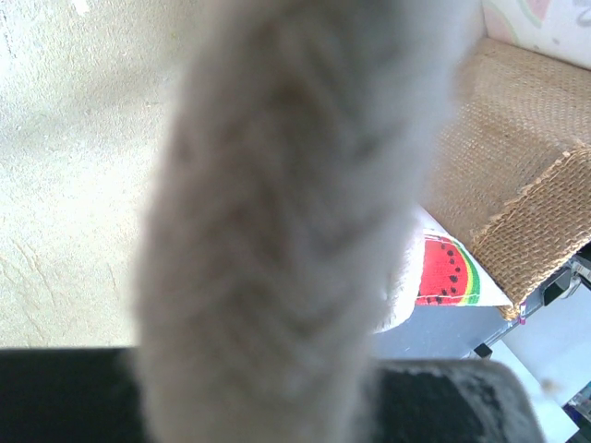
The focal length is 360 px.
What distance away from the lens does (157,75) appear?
16.8 centimetres

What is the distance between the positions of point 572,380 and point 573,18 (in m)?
2.386

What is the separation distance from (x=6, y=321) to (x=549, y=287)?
36.88 inches

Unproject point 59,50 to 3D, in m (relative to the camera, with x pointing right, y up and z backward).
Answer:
(-0.098, 0.071, -0.144)

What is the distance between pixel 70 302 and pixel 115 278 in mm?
29

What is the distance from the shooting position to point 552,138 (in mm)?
182

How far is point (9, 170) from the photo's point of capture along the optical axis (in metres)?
0.160

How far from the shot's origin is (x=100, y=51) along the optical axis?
0.496 feet

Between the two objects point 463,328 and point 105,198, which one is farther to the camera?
point 463,328

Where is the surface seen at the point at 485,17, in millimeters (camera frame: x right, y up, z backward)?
(115, 128, -220)

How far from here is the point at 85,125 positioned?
16.5 centimetres

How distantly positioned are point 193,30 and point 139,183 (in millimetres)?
82

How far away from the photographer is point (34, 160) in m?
0.162

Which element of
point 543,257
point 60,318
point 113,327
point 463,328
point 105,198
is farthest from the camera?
point 463,328

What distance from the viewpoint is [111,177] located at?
0.606 ft

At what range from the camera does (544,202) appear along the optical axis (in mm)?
175

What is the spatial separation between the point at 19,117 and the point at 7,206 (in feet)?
0.147

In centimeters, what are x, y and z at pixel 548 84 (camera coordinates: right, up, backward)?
(13.9, 7.8, -19.8)

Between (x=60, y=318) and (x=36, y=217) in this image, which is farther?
(x=60, y=318)

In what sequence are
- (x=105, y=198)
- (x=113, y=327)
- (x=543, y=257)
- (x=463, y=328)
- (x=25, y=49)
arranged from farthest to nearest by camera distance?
(x=463, y=328) > (x=113, y=327) > (x=105, y=198) > (x=543, y=257) > (x=25, y=49)

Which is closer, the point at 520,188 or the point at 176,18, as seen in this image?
the point at 176,18

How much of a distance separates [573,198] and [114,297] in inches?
10.37

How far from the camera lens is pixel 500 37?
0.737 ft
